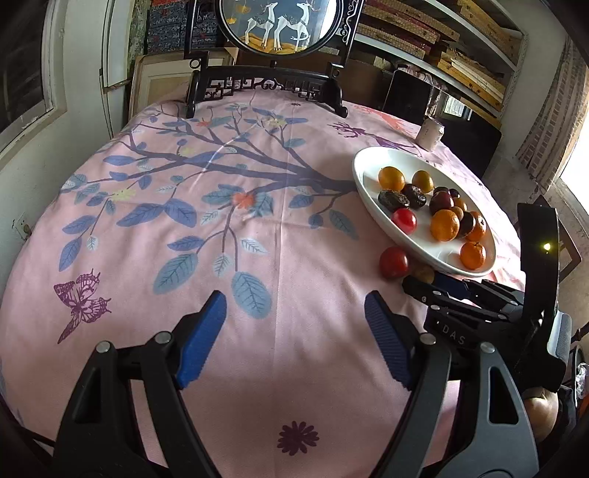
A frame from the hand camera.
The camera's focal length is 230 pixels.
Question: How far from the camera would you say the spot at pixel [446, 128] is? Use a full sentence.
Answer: Along the camera's viewing axis, the spot at pixel [446, 128] is 42.1 inches out.

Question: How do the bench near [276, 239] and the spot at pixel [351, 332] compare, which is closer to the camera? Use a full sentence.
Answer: Comparing the bench near [276, 239] and the spot at pixel [351, 332], the smaller distance from the camera belongs to the spot at pixel [351, 332].

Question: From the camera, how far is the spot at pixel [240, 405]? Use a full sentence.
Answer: Looking through the camera, the spot at pixel [240, 405] is about 4.3 inches away.

